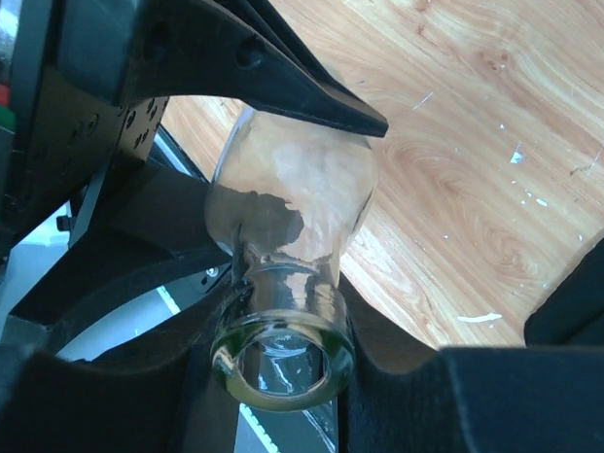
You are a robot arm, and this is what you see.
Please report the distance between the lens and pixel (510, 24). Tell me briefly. The camera depth at pixel (510, 24) is 34.5 centimetres.
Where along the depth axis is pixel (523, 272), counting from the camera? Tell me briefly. The distance between the lens and pixel (523, 272) is 33.6 centimetres.
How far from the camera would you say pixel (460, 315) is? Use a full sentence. Relative to the camera, pixel (460, 315) sits at a depth of 35.6 centimetres.
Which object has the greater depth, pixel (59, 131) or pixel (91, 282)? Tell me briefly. For pixel (59, 131) versus pixel (91, 282), the deeper object is pixel (91, 282).
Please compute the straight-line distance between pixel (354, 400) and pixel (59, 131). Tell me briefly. Pixel (354, 400) and pixel (59, 131) are 8.3 centimetres apart.
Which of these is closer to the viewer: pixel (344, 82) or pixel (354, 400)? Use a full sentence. In the depth comparison of pixel (344, 82) and pixel (354, 400), the closer one is pixel (354, 400).
